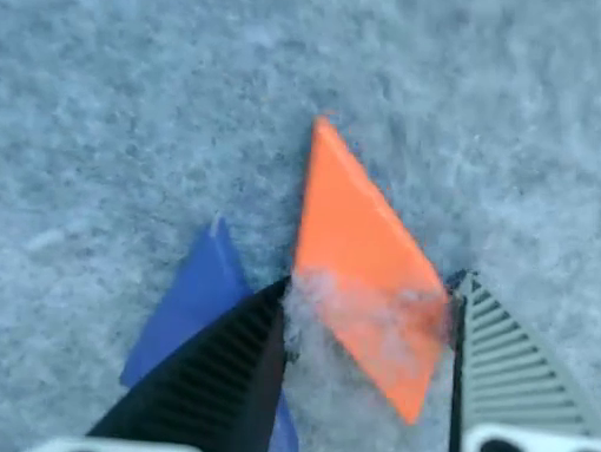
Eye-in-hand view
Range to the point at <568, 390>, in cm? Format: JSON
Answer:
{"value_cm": 8.5}
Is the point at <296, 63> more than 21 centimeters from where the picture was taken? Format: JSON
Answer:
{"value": false}
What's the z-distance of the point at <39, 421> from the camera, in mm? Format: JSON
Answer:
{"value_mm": 144}
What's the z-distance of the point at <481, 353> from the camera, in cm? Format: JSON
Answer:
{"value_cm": 9.5}
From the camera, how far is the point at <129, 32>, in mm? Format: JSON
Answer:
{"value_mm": 102}
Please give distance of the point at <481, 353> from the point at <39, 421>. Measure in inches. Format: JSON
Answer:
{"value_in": 4.5}
